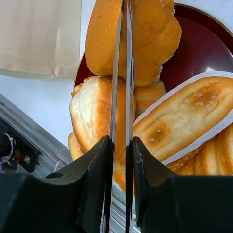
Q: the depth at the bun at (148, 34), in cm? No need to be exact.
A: around 19 centimetres
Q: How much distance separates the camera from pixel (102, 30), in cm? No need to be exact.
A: around 21 centimetres
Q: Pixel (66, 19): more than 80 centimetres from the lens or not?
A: no
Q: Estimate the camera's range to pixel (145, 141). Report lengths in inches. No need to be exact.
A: around 9 inches
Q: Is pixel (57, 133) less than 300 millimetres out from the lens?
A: no
